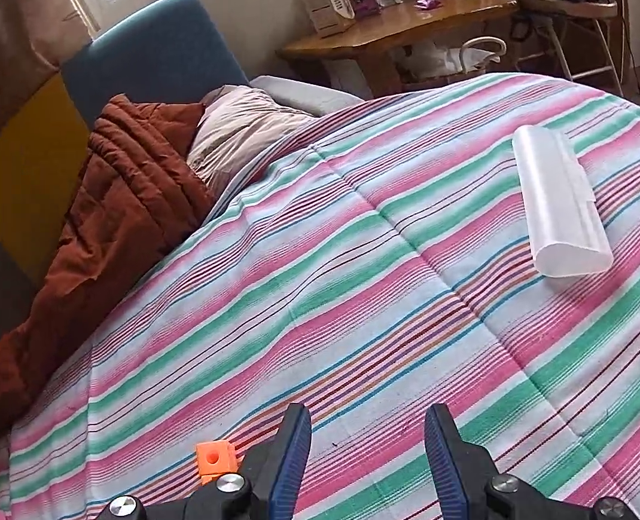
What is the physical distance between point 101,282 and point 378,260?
0.31 m

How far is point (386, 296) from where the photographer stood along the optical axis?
9.52 inches

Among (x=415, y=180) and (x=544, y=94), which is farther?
(x=544, y=94)

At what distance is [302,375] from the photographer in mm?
225

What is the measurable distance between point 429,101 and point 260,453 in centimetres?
44.1

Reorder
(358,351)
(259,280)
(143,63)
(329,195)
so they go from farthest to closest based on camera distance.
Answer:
(143,63) > (329,195) > (259,280) > (358,351)

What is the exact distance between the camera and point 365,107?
1.492 feet

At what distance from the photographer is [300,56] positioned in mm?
898

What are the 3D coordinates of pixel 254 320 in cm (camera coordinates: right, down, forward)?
(-5.1, 4.5, 27.6)

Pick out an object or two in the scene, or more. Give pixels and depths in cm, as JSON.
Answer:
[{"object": "wooden desk", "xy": [393, 33], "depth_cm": 67.9}, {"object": "orange block", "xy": [217, 463], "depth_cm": 17.9}, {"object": "white case", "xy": [561, 209], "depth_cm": 19.8}]

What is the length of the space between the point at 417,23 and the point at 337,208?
0.66 metres

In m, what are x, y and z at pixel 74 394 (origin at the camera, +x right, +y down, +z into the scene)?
(-0.272, 0.131, 0.314)

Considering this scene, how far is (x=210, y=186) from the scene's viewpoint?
476 millimetres

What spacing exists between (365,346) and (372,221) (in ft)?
0.38

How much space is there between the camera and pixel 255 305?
28.6 cm

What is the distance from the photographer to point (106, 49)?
0.67 m

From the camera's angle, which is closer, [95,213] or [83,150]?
[95,213]

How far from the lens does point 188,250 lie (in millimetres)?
386
